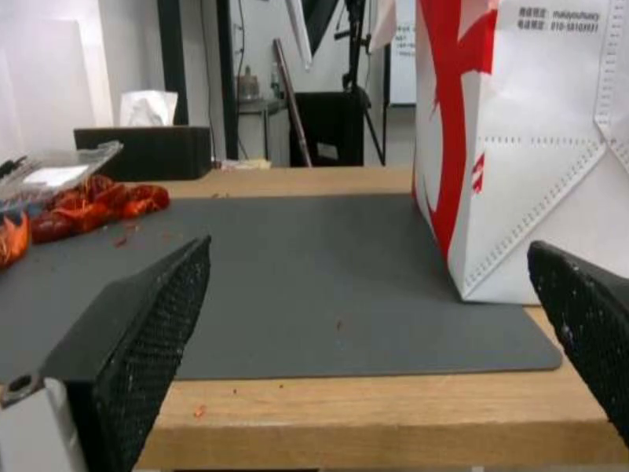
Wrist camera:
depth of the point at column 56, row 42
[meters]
The photo places the point at column 56, row 42 at a depth of 0.780m.

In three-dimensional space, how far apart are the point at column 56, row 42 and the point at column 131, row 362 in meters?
The direct distance between the point at column 56, row 42 and the point at column 131, row 362 works out to 0.900m.

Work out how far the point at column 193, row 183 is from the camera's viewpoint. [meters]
The distance from the camera to the point at column 193, row 183 is 0.746m.

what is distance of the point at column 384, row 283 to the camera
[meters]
The scene depth at the point at column 384, row 283 is 0.325m.

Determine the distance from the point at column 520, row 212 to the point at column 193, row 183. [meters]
The direct distance between the point at column 520, row 212 and the point at column 193, row 183 works out to 0.616m.

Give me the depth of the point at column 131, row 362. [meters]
Seen from the camera, the point at column 131, row 362 lies at a depth of 0.082m.

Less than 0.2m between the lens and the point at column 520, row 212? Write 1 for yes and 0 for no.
0

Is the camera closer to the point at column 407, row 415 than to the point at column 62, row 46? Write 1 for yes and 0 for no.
1

